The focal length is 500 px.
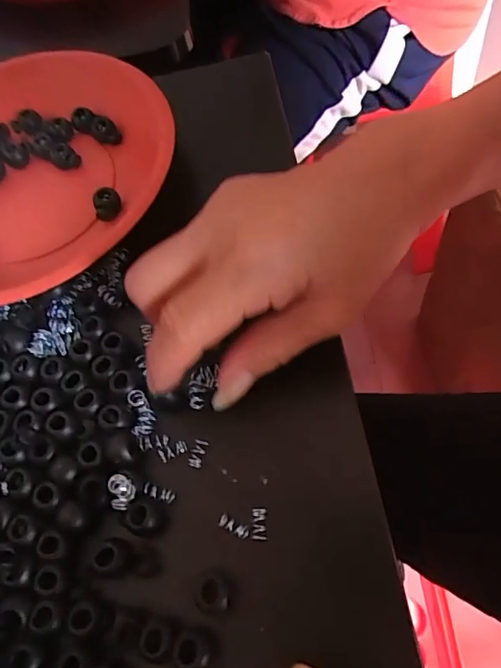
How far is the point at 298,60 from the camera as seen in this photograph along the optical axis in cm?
65.3

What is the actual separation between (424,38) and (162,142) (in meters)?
0.512

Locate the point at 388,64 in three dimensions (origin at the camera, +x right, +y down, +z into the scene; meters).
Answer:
(0.175, -0.340, 0.637)

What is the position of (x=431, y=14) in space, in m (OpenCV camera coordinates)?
(0.225, -0.396, 0.624)

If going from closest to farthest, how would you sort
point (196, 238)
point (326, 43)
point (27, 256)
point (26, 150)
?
point (196, 238)
point (27, 256)
point (26, 150)
point (326, 43)

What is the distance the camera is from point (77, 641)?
0.629ft

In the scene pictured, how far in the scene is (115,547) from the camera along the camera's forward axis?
0.681ft

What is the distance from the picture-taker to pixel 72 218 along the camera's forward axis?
1.014 ft

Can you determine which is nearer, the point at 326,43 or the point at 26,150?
the point at 26,150

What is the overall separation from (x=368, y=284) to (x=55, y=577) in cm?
17.6

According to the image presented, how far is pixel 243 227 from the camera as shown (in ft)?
0.642

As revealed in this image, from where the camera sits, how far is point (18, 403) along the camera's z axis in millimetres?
247

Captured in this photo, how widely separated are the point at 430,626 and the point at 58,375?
717 millimetres

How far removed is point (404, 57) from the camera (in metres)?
0.638

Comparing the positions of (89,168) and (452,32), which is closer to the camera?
(89,168)

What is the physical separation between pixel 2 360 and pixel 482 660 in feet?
2.787

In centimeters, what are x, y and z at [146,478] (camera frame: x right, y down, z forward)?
(-4.6, 6.5, 22.4)

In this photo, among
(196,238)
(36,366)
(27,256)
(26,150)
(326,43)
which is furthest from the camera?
(326,43)

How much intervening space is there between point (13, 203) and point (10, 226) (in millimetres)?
19

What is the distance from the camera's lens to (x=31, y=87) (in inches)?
13.63

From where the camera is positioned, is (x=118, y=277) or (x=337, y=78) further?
(x=337, y=78)

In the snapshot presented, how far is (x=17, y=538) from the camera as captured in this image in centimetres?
21.5

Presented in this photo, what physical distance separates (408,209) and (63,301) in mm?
183
